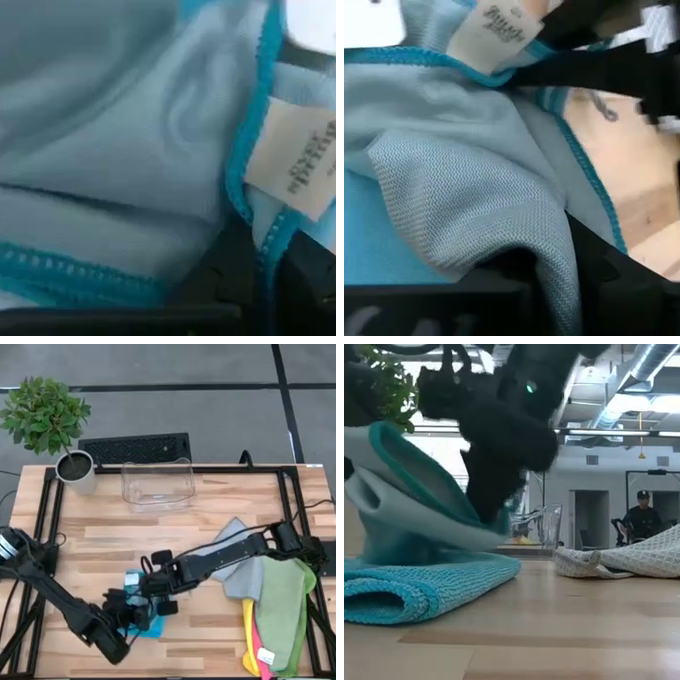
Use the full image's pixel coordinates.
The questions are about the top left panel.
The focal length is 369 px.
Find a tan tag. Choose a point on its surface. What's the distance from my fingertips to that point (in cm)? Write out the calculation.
Where the fingertips would meet: pixel (256, 227), depth ≈ 10.9 cm
Tan tag: pixel (315, 163), depth ≈ 9.1 cm
Forward = object depth − fingertip depth = 9.1 − 10.9 = -1.8 cm
Right of the fingertips ≈ 1.3 cm
Down from the fingertips ≈ -1.9 cm
Distance = √(forward² + right² + down²) = √((-1.8)² + 1.3² + (-1.9)²) = 2.9 cm
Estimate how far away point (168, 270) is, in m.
0.10
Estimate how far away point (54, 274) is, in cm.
9.8
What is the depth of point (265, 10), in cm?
11.7
